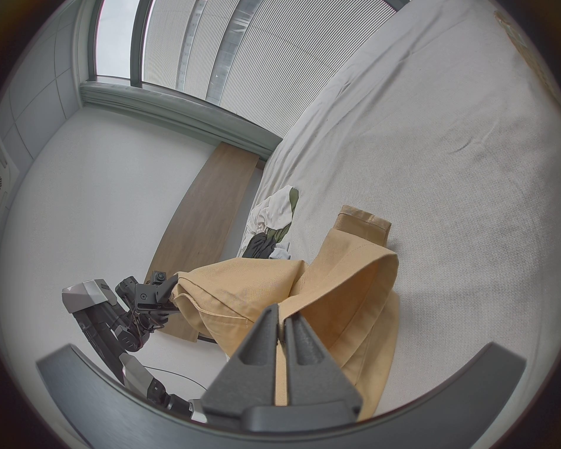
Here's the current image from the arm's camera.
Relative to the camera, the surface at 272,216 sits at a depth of 50.9 centimetres.
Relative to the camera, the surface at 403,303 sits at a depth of 11.9 centimetres.
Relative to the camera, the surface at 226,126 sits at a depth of 108.5 centimetres.
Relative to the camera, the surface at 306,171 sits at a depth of 47.1 centimetres.
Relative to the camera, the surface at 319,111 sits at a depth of 58.5 centimetres.
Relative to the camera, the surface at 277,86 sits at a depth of 88.2 centimetres.
